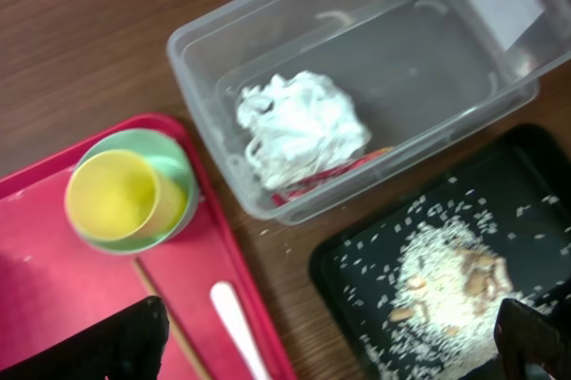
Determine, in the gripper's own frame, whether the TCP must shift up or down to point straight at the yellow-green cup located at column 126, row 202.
Down
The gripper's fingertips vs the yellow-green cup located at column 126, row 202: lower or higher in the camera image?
Lower
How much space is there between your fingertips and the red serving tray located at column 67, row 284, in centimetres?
About 37.7 centimetres
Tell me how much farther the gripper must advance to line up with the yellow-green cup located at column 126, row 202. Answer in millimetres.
About 216 millimetres
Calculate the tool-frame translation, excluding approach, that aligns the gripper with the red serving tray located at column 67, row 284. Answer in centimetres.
Left 27.2 centimetres and down 16.3 centimetres
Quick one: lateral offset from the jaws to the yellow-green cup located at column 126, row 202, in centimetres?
Left 19.6 centimetres
